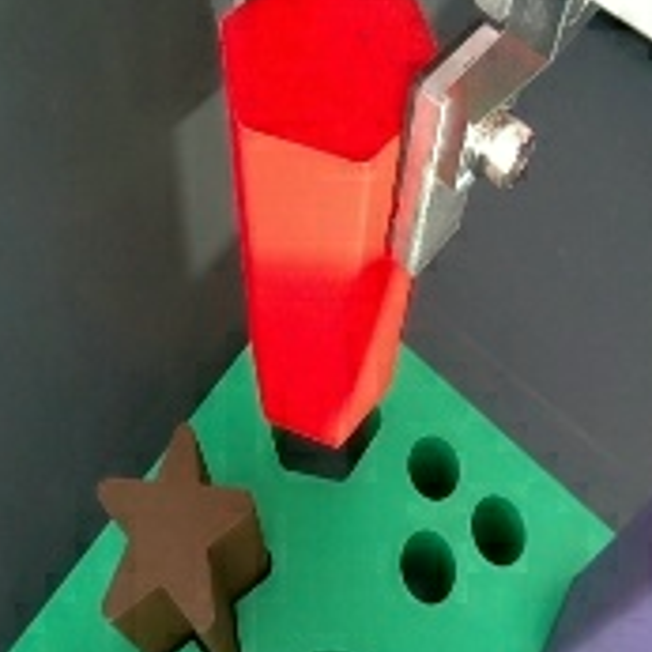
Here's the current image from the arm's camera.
> Does pixel 280,619 or pixel 378,137 sit farther from the camera?
I think pixel 280,619.
> What depth would a depth sensor at the camera report for pixel 303,137?
It's about 115 mm away.
> i need the depth for pixel 593,363
Looks like 334 mm.
